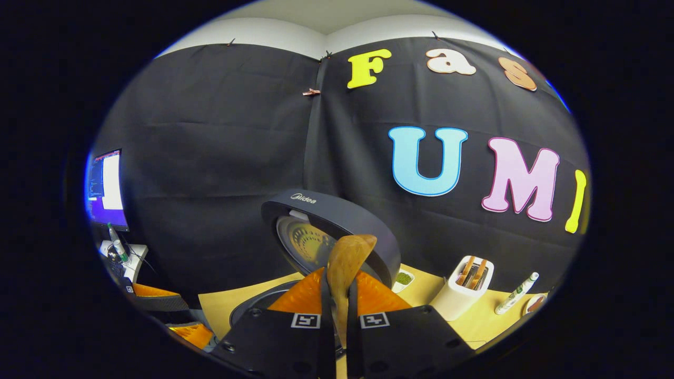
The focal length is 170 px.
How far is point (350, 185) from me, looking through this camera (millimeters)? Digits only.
765

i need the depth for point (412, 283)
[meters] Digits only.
0.500

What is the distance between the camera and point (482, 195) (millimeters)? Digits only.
467

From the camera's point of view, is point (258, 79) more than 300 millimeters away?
yes

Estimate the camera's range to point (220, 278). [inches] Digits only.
34.0

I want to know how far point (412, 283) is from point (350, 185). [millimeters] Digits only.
542

